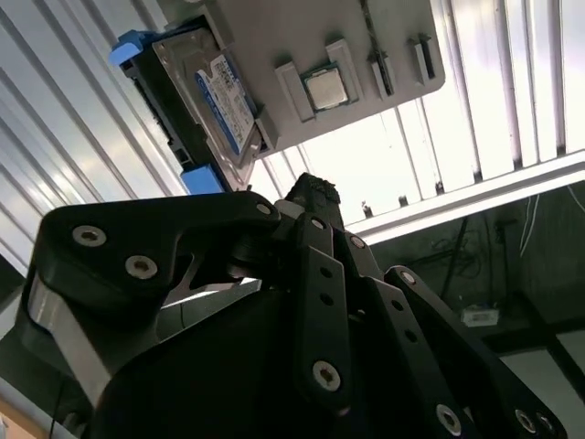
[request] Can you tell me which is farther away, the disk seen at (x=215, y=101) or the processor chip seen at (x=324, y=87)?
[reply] the processor chip
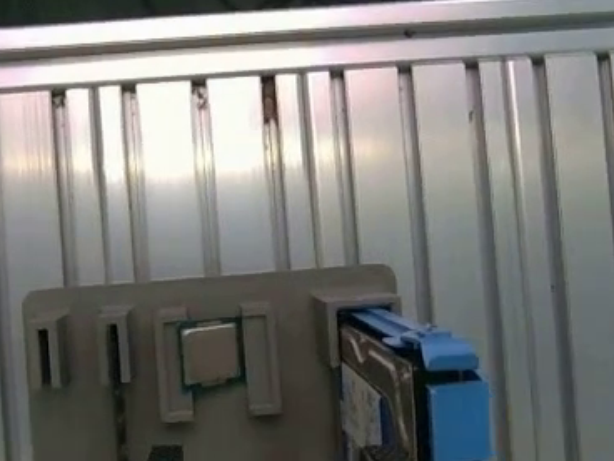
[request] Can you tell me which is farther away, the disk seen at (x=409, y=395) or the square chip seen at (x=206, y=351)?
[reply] the square chip
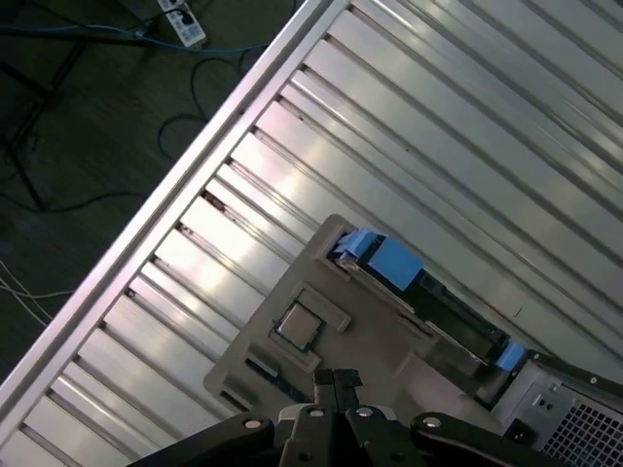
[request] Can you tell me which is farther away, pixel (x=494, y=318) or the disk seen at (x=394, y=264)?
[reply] pixel (x=494, y=318)
